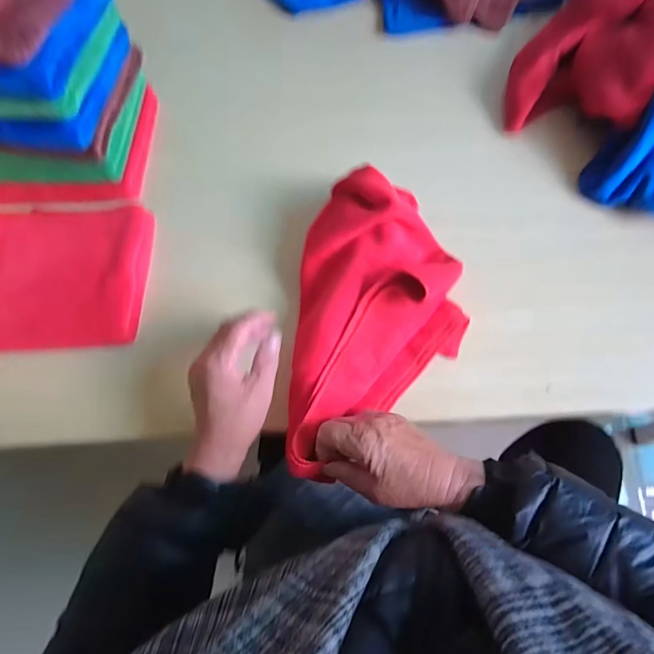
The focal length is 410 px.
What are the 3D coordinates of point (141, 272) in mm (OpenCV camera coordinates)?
(-201, -54, 500)

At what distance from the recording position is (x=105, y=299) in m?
0.485

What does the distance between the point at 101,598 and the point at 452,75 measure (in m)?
0.727

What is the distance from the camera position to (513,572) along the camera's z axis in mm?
187

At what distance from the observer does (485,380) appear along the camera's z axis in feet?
2.031

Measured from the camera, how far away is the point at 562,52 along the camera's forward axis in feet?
1.715

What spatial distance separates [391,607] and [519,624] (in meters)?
0.064

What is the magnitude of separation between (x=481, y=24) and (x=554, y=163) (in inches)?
10.81

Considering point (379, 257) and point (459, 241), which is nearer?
point (379, 257)

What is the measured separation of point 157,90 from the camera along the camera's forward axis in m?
0.627

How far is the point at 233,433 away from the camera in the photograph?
1.137ft

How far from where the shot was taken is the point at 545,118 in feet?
1.767

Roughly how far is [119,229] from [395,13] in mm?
505

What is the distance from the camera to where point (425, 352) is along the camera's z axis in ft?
1.351

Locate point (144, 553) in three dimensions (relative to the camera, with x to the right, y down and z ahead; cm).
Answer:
(-14.2, 18.4, 32.6)

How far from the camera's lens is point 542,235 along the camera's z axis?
53.5 cm

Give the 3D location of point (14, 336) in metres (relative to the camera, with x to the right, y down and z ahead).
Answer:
(-0.320, 0.017, 0.476)

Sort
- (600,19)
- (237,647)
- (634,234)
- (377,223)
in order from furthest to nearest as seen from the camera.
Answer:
(600,19) > (634,234) > (377,223) > (237,647)

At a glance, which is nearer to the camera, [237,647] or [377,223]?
[237,647]

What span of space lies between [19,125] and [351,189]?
13.08 inches

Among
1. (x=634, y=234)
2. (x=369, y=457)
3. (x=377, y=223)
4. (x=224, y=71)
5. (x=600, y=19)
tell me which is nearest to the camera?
(x=369, y=457)

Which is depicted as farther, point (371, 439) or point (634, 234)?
point (634, 234)

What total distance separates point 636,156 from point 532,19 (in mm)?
304
